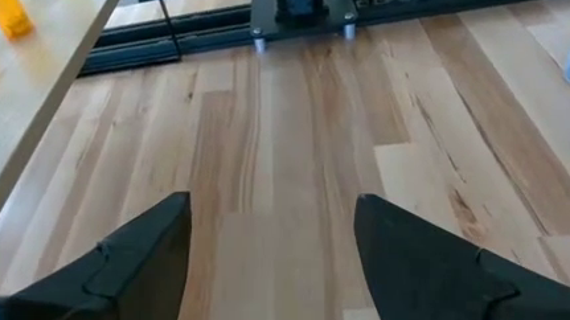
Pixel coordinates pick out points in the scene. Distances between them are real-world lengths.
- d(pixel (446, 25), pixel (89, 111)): 17 in
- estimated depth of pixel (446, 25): 20 in
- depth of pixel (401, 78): 17 in
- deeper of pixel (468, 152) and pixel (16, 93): Pixel (468, 152)
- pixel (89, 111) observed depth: 19 in
